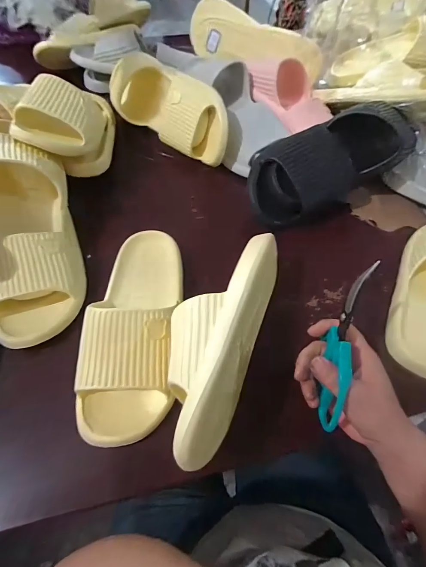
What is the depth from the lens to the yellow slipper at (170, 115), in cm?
52.4
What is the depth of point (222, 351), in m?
0.267
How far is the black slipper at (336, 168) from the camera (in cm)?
45.4
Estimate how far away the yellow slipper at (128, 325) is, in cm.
33.5
